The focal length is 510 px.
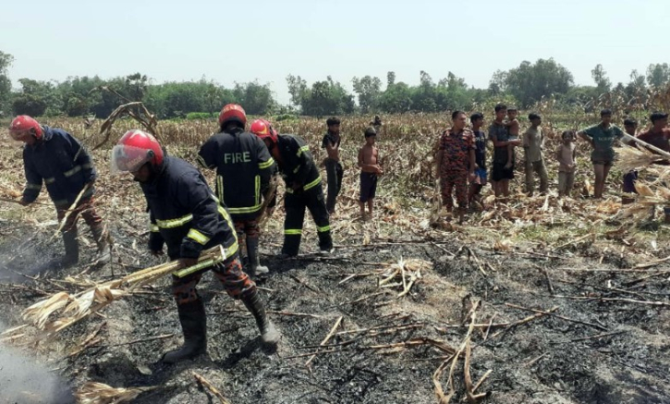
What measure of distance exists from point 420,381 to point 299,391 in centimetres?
84

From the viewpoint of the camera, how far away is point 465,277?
5.45 metres

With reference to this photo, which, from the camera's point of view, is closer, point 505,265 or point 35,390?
point 35,390

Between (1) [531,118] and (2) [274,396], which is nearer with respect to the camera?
(2) [274,396]

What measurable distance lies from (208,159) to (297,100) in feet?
239

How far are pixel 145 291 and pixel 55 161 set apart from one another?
1.84m

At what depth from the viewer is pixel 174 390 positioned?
3.64 metres

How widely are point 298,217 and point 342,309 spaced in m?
1.71

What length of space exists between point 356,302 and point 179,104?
79.5 metres

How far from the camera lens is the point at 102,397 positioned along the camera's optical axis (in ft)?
11.4

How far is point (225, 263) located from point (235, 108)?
2.07 meters

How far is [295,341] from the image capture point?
4.29 meters

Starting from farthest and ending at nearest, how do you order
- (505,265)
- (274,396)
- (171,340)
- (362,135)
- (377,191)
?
(362,135)
(377,191)
(505,265)
(171,340)
(274,396)

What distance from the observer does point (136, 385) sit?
12.5ft

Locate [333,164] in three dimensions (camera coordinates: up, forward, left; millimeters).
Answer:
(615, 8320, 30)

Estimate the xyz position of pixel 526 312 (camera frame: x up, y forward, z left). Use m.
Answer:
(-0.98, 4.53, -1.69)

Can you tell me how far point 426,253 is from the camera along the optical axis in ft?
20.3

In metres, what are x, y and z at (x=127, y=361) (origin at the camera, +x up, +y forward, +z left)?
(-1.27, 4.07, 1.65)

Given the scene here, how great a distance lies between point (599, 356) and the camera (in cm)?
374

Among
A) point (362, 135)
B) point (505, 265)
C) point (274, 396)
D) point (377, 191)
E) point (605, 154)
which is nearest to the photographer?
point (274, 396)

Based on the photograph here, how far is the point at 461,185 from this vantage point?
25.2 ft

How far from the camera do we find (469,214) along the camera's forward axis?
8.55 m

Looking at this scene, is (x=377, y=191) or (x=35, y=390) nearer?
(x=35, y=390)
